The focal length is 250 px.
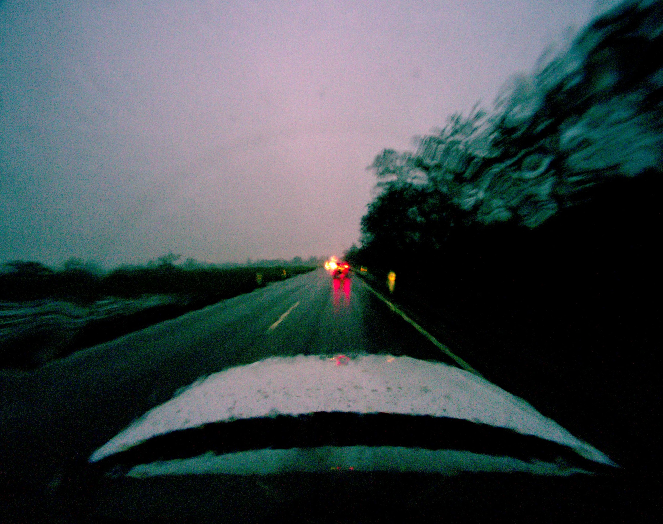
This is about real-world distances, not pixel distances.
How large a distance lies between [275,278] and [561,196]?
23.9 meters

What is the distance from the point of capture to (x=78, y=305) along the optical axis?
57.4ft

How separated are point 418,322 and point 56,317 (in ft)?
61.5

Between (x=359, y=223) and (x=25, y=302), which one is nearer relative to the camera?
(x=25, y=302)

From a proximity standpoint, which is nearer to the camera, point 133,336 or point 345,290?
point 133,336

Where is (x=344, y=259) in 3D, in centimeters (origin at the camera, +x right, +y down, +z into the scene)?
(86, -15, 2553)

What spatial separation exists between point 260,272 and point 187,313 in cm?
1031

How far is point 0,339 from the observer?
963 centimetres

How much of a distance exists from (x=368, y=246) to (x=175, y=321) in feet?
94.2

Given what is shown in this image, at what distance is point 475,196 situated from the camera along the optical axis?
13.7 metres

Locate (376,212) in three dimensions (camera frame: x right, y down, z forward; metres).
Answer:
(5.06, -5.85, 30.81)

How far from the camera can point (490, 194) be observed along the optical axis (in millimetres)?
11357

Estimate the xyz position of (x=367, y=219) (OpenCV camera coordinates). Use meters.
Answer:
(3.41, -4.39, 26.59)

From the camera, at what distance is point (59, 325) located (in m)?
11.7

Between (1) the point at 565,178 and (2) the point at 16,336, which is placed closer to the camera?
(1) the point at 565,178

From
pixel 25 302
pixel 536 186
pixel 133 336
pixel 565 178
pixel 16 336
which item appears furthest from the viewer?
pixel 25 302

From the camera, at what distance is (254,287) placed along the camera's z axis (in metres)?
17.9

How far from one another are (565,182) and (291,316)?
9.05m

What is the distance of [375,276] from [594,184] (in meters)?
8.53

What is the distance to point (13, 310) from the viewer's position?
54.4 ft

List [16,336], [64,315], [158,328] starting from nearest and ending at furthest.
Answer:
[158,328] < [16,336] < [64,315]

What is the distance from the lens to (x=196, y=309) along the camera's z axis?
982 centimetres

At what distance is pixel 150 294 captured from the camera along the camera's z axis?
20763 millimetres
